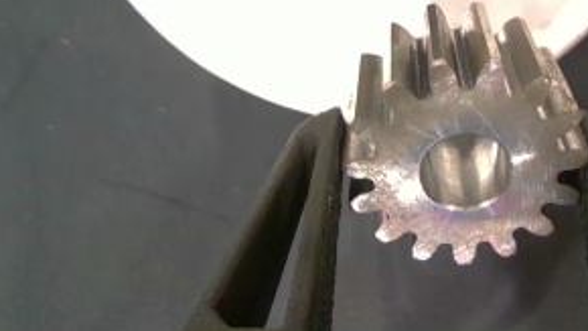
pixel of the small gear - (461, 165)
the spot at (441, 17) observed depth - 12 centimetres.
